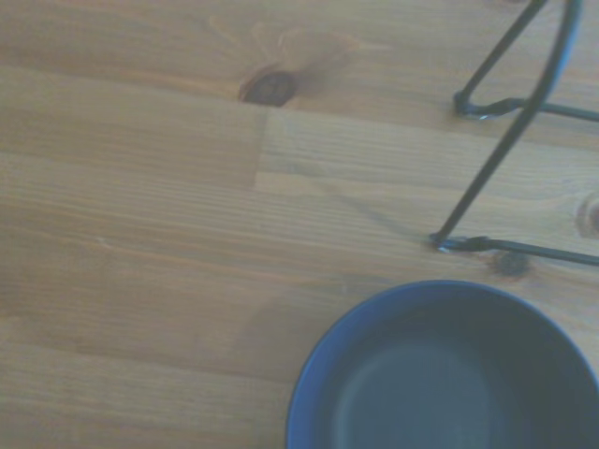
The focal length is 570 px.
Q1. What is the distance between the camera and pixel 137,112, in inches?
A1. ~11.8 inches

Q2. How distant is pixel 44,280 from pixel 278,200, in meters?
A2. ~0.120 meters

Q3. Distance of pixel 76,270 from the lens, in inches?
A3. ~11.2 inches

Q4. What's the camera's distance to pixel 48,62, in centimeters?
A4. ~30.7 centimeters

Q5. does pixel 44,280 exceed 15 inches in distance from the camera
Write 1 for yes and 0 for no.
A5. 0

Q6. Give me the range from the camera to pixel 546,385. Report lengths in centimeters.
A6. ~24.4 centimeters

